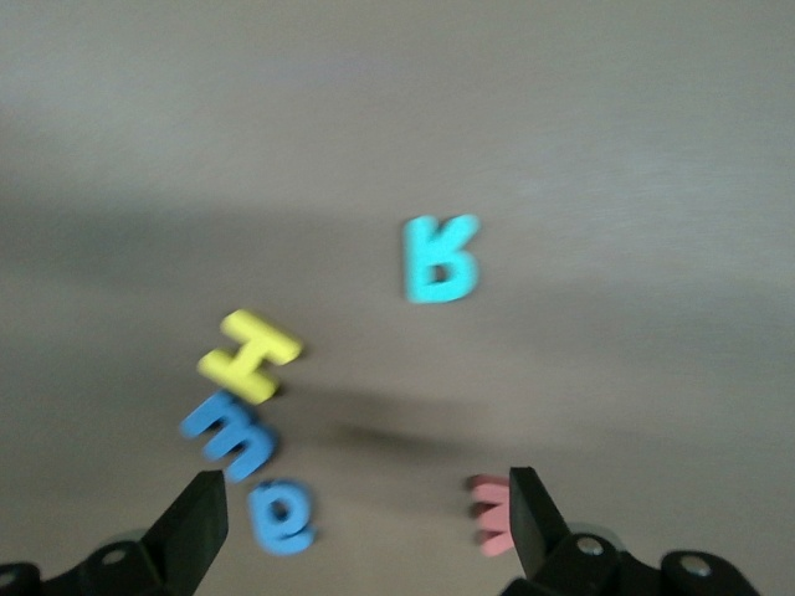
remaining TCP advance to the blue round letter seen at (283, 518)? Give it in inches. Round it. Around 2 in
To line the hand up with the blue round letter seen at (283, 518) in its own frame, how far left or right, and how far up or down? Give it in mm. Left 41 mm, down 44 mm
